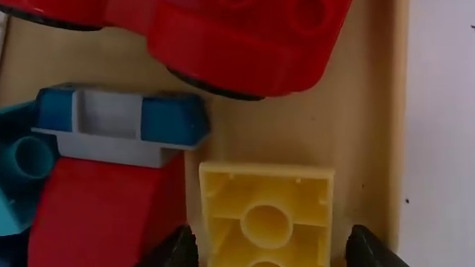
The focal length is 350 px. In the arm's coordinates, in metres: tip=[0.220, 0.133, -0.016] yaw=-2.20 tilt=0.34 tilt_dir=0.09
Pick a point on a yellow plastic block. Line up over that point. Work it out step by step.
Yellow plastic block: at (268, 253)
Spot straight below the gripper: (269, 246)
Offset right in the picture ≈ 0.001 m
Offset up in the picture ≈ 0.001 m
Picture right, in the arm's axes = (cos(yaw), sin(yaw)) = (cos(-2.20), sin(-2.20)) = (-0.589, -0.808)
Picture up, in the arm's axes = (-sin(yaw), cos(yaw)) = (0.808, -0.589)
Move = offset right × picture right + offset up × picture up = 0.001 × (-0.589, -0.808) + 0.001 × (0.808, -0.589) = (0.000, -0.001) m
New position = tip + move = (0.220, 0.133) + (0.000, -0.001) = (0.220, 0.132) m
Length of the move = √(0.000² + (-0.001)²) = 0.001 m
Already lined up (within 0.02 m)? 0.001 < 0.02, so yes
